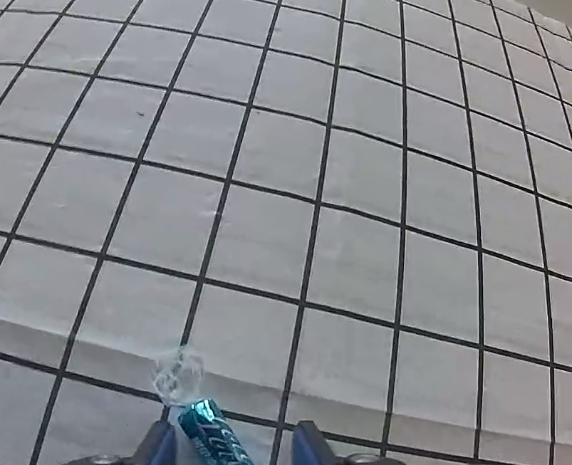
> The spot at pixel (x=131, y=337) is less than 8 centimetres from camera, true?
no
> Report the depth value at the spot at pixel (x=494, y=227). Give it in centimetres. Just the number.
24.4
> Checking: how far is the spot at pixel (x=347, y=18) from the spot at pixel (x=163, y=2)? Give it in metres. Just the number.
0.110
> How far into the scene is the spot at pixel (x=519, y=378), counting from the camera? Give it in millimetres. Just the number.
203
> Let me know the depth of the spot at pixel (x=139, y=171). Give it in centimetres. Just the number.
21.8
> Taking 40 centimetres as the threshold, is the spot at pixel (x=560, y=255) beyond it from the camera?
no
